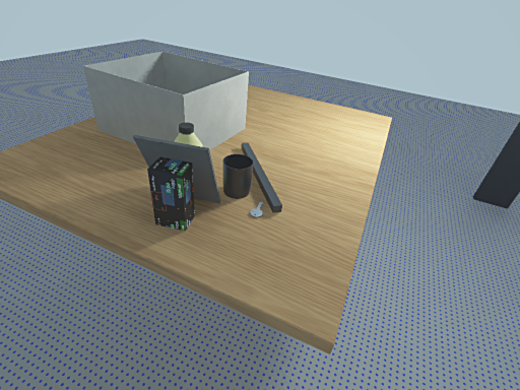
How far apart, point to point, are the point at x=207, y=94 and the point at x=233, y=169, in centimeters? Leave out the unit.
24.2
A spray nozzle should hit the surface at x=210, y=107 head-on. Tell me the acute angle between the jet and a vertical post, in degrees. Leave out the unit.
90
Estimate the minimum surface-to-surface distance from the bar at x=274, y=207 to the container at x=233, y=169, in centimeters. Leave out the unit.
2.8
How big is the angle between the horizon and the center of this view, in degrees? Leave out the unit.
36
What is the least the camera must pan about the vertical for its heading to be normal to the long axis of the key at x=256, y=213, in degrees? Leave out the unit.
82
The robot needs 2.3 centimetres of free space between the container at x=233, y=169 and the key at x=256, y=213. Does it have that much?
Yes.
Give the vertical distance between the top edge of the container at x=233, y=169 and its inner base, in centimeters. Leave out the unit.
7.7
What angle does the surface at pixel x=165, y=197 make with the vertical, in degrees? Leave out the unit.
0
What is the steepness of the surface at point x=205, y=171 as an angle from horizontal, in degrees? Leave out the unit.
66
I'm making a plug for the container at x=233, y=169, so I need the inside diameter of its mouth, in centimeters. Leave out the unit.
6.4
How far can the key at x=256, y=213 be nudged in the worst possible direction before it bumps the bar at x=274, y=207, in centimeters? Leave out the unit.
1.2
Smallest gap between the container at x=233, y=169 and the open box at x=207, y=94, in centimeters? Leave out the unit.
13.5
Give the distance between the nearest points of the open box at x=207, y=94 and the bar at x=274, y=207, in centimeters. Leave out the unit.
6.4
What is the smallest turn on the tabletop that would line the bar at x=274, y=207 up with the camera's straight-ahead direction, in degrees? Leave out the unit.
20
